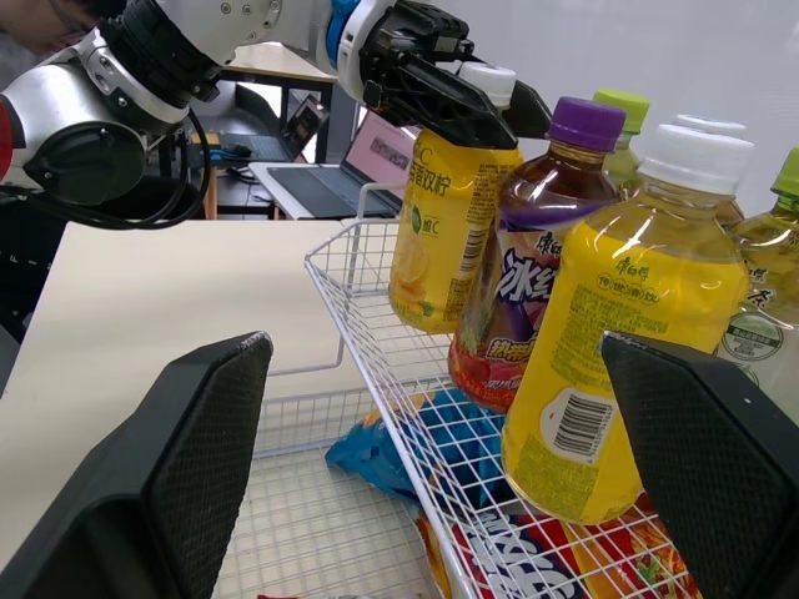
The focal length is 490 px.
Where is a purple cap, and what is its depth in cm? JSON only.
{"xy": [583, 124], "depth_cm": 19.0}
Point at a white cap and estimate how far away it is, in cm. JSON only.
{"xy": [692, 159], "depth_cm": 14.4}
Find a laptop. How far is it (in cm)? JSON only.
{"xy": [312, 181], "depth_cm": 127.8}
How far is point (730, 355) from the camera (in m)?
0.19
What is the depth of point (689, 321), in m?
0.15
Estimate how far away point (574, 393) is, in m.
0.17
